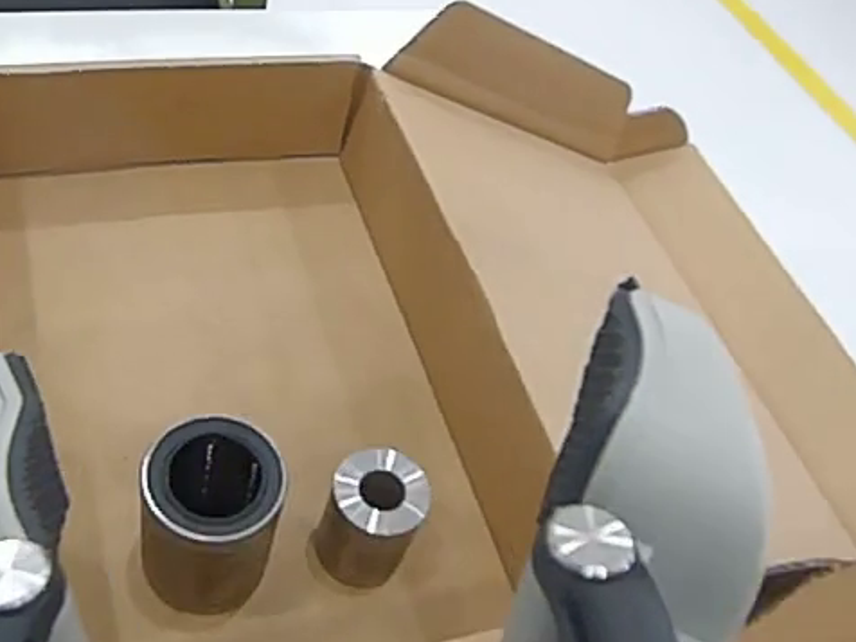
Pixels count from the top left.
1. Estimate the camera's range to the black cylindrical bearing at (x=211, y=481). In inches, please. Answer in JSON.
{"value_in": 12.8}
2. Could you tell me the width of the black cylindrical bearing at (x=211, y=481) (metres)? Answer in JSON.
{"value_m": 0.046}
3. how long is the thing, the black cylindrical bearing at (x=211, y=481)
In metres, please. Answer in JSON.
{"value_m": 0.078}
